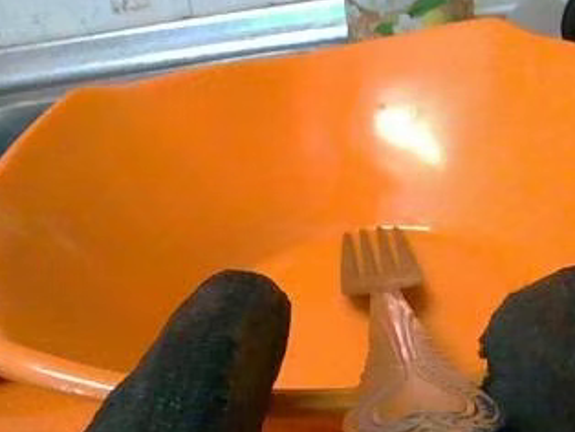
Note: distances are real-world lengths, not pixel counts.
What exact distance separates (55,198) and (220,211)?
0.056 m

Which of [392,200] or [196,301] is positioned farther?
[392,200]

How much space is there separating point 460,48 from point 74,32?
0.473m

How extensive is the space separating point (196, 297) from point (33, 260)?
105 mm

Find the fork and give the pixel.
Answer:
[390,345]

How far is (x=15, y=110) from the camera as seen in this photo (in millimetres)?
581

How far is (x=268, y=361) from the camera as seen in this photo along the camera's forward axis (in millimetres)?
87

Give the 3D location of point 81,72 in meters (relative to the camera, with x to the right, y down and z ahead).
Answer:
(-0.169, -0.119, 0.618)

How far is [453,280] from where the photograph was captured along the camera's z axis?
0.218 metres

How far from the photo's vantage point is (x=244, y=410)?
2.94 inches

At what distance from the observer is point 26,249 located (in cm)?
18.7

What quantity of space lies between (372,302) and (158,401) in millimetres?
148

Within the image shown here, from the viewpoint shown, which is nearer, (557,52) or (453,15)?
(557,52)

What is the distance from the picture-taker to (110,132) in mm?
240

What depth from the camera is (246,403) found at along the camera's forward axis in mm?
76

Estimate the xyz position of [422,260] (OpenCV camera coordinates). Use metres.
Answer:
(0.043, 0.014, 0.230)

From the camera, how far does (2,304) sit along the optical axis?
0.155 meters
